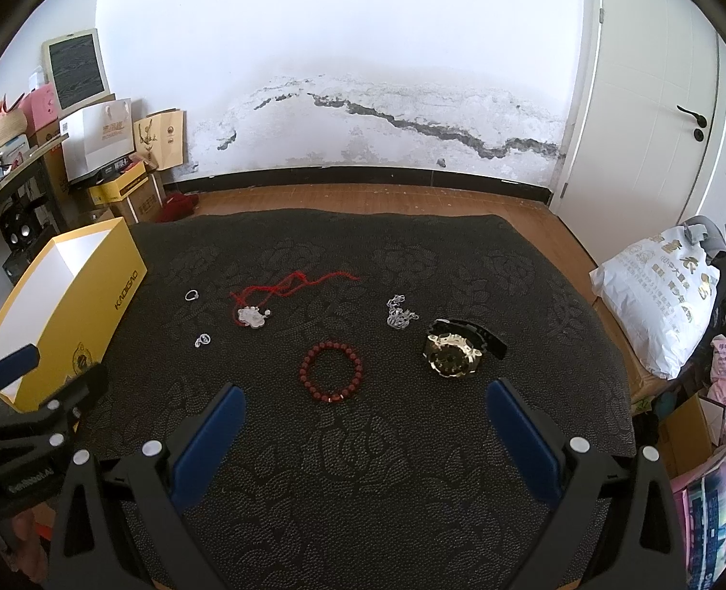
the dark worktop near <366, 492> z distance from camera (millimeters) ... 203
depth of point <157, 388> (millimeters) ... 255
greater camera distance (point <579, 198>, point <571, 323>) ... point <579, 198>
z offset point <285, 118> from point <612, 268> (millimeters) ... 727
distance from camera to point <164, 115> (millimeters) ... 1087
point <317, 171> depth (from camera) (millimeters) ... 1544
